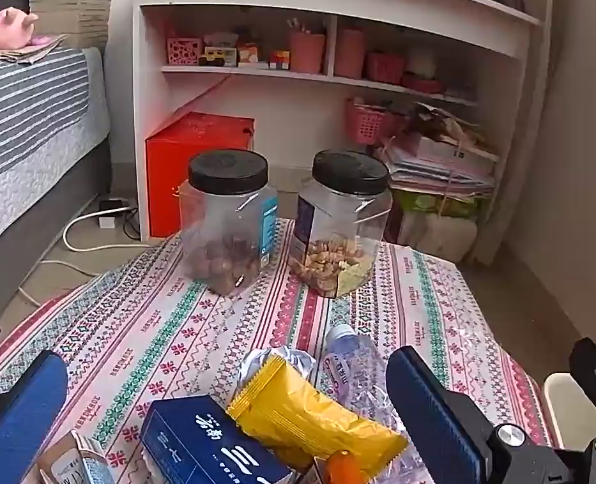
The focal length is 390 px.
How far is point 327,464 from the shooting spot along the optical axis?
24.0 cm

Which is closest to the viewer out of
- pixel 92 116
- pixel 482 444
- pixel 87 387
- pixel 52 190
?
pixel 482 444

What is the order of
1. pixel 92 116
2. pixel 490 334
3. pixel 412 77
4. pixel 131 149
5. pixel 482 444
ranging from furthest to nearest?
1. pixel 131 149
2. pixel 412 77
3. pixel 92 116
4. pixel 490 334
5. pixel 482 444

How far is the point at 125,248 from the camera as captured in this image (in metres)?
1.00

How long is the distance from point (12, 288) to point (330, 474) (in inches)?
31.44

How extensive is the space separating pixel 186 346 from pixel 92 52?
94.4 cm

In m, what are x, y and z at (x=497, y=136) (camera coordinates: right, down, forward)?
(0.591, -0.298, 1.014)

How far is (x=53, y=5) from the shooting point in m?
0.77

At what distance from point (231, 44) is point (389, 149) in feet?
1.78

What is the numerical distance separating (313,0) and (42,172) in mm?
731

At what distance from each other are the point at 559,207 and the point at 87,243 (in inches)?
51.42

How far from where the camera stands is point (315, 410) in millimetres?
270

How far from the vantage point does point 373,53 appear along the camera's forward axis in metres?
1.08

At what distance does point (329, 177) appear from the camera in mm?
447

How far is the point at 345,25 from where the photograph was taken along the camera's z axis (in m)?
1.06

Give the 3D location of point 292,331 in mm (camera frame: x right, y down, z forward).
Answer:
(-4, 104, 451)

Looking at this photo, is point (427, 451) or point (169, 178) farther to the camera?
point (169, 178)

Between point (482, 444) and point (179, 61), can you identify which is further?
point (179, 61)

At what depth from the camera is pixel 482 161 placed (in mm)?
1007

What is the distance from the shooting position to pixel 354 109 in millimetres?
1177

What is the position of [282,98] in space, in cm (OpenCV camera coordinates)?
(-4.2, -47.8, 125.6)

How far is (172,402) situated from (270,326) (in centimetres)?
19.2
